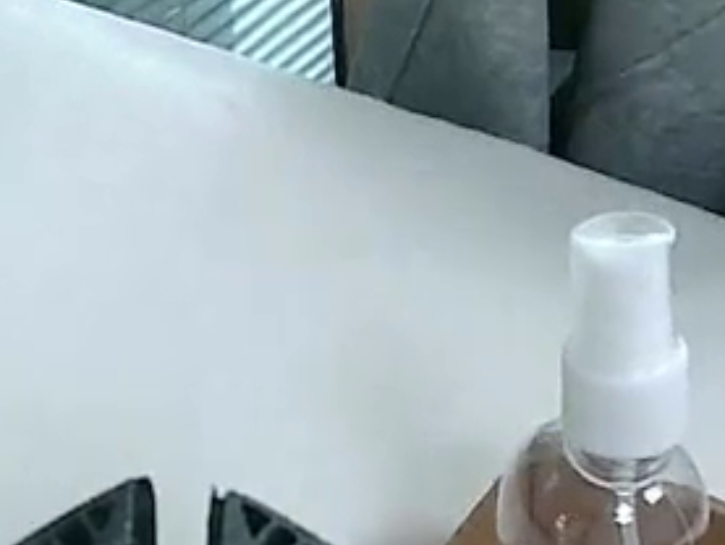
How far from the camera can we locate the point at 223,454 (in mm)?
408

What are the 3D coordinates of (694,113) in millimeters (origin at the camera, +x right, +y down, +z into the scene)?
(143, -68, 540)

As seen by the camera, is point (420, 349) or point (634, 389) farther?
point (420, 349)

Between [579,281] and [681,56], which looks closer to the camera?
[579,281]

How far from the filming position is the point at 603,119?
56.7 cm

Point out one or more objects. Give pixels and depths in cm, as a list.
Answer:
- capped bottle [618,488]: 25.9 cm

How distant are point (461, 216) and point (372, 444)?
0.132 metres

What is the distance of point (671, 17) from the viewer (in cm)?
52.9

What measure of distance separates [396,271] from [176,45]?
20.4 cm

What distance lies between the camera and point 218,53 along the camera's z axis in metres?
0.605

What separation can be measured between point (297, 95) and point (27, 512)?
26.5 centimetres

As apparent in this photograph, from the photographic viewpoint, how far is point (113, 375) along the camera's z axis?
434 mm

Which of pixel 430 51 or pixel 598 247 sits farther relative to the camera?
pixel 430 51

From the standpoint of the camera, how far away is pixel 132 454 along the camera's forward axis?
1.332 ft

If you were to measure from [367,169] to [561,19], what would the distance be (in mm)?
124

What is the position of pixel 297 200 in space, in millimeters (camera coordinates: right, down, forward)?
(-28, -31, 515)

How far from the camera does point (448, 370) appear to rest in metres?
0.442

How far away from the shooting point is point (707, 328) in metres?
0.460
